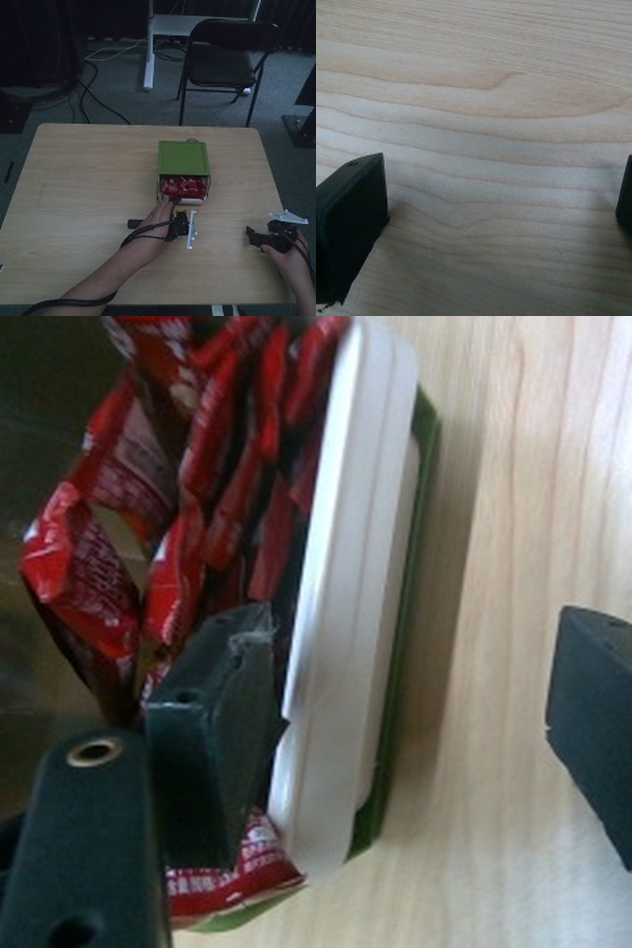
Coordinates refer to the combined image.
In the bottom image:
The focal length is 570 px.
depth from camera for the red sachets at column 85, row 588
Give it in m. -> About 0.126 meters from the camera.
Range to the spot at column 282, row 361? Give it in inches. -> 5.1 inches, roughly.
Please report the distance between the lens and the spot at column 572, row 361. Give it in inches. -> Looks like 5.8 inches.
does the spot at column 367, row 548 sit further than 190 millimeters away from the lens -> nope
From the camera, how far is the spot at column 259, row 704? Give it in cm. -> It's 9.2 centimeters away.
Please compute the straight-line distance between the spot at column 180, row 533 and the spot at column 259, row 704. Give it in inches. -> It comes to 2.2 inches.
